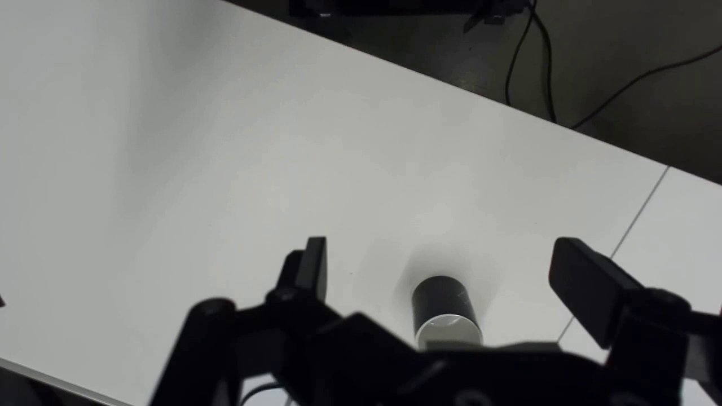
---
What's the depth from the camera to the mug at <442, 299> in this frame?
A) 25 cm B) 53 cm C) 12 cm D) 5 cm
B

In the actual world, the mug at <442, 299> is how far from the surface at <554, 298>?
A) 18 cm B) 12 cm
A

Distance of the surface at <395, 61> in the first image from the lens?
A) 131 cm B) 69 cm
A

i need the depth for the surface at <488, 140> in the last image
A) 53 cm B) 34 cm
A

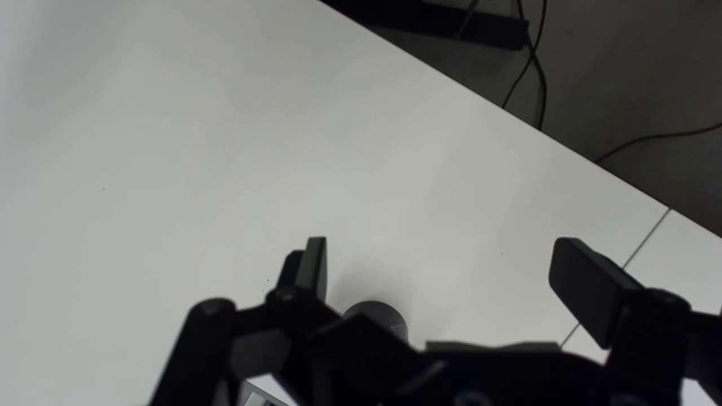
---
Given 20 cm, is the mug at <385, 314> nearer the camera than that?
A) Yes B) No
B

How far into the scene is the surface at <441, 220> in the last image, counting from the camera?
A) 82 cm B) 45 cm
B

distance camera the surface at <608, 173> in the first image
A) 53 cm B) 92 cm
A

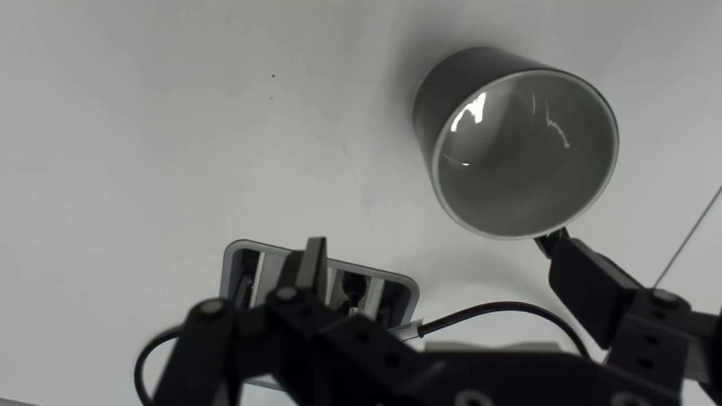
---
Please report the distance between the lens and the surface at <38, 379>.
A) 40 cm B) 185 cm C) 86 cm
A

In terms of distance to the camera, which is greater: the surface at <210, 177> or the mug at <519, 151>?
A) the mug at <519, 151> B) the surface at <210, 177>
B

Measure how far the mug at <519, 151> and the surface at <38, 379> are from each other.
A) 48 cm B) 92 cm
A

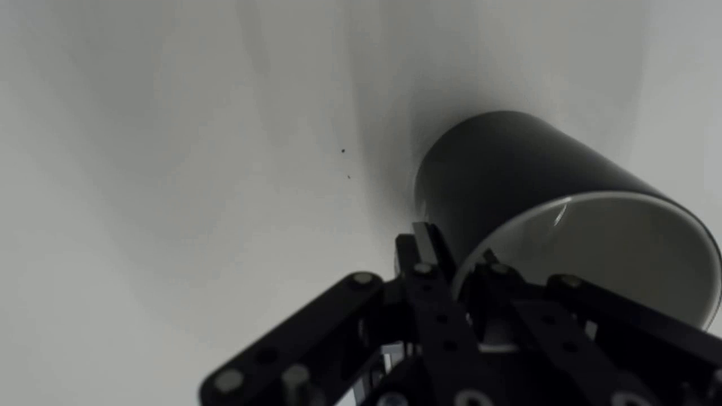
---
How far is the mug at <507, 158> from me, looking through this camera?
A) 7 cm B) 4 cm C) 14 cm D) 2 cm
C

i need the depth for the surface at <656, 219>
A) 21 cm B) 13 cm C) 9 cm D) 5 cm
B

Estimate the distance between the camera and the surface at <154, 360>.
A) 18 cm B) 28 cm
B

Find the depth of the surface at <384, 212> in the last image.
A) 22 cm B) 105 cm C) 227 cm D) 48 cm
A

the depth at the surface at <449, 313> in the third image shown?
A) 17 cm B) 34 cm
B

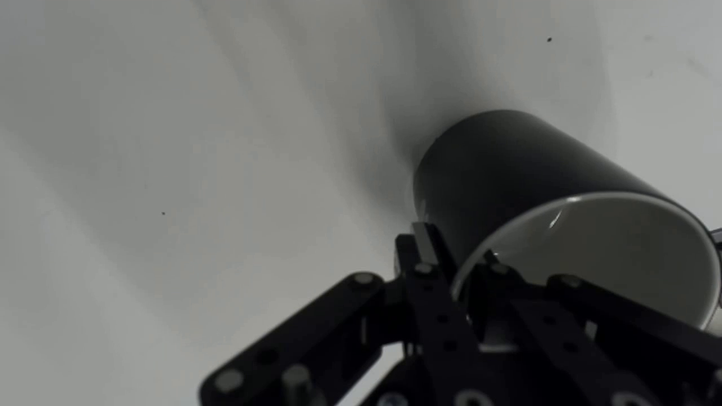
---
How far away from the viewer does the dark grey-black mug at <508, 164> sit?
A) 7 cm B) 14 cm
B

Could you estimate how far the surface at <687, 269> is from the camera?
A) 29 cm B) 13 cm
B

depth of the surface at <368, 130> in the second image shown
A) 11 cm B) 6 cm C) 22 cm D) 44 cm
D

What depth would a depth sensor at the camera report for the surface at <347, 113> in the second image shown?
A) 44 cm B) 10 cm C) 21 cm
A

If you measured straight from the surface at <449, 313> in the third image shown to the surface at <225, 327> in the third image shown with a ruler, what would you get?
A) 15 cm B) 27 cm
B

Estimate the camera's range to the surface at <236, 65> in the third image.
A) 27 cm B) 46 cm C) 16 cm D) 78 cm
A

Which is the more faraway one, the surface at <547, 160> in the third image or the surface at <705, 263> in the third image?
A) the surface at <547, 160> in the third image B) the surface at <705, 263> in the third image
B

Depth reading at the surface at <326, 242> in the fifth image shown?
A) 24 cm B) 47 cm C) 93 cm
A

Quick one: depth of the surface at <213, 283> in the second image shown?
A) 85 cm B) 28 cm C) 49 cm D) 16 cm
C

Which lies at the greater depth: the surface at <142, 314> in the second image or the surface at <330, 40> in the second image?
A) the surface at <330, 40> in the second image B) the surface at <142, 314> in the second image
B

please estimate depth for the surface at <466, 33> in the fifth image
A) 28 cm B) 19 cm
B

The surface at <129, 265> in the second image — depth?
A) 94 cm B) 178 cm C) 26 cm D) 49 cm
D

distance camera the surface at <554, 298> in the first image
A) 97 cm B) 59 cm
B

